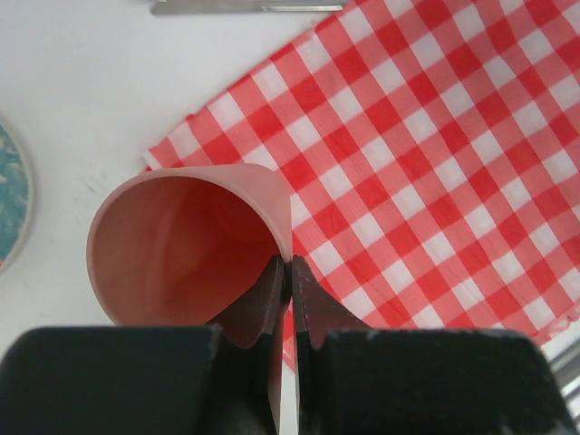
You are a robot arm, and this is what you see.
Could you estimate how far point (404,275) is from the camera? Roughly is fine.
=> 40 centimeters.
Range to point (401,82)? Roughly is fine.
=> Around 39 centimeters.
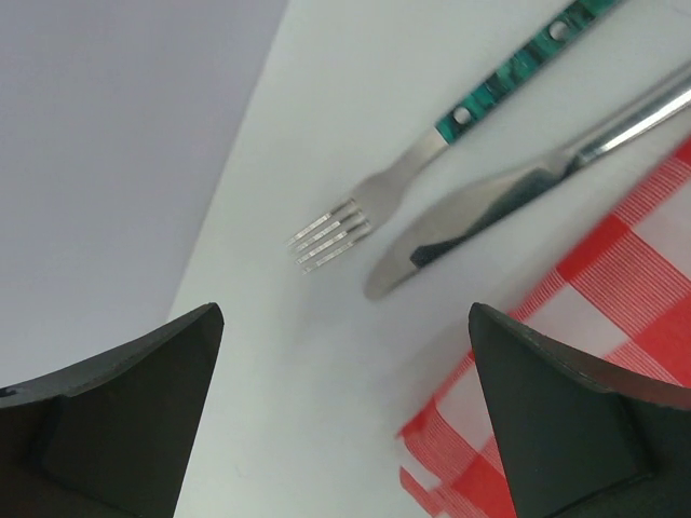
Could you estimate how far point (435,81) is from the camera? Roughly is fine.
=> 19 centimeters.
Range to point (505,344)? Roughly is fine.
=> Around 12 centimeters.
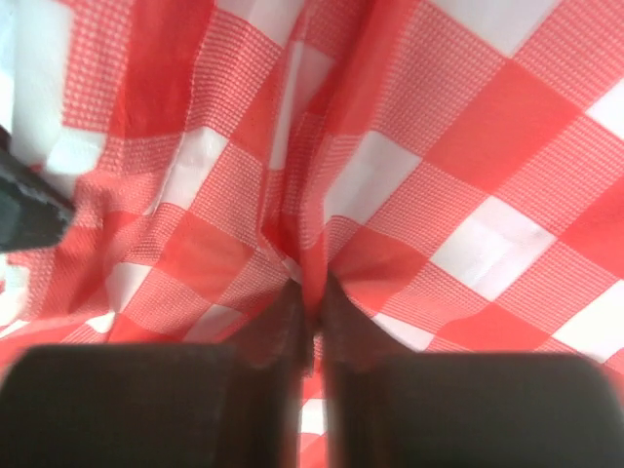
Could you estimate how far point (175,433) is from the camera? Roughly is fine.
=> 3 centimeters.
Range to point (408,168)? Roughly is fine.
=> Around 12 centimeters.
